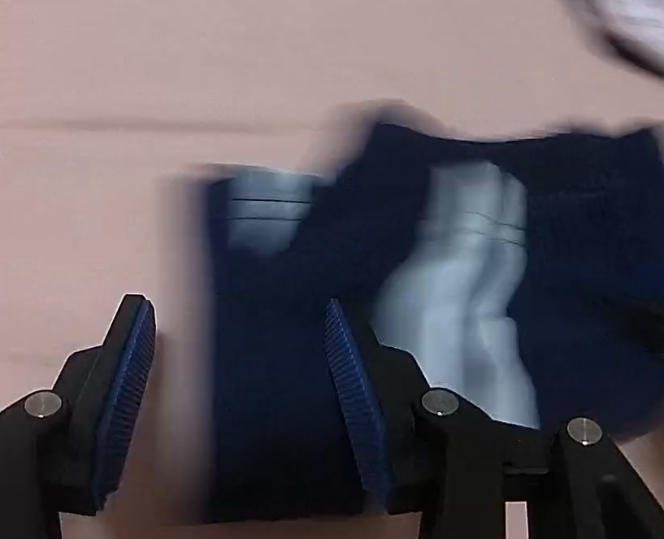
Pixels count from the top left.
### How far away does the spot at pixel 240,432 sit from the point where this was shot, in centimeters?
The depth is 13.3 cm.

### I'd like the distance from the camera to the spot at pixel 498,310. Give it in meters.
The depth is 0.166 m.

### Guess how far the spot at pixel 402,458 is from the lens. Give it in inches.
Approximately 2.9 in.

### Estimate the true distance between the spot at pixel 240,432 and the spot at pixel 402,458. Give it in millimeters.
Best guess: 70 mm.

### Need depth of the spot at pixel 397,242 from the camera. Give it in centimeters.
The spot at pixel 397,242 sits about 16.4 cm away.

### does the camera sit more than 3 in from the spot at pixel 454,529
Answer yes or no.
no

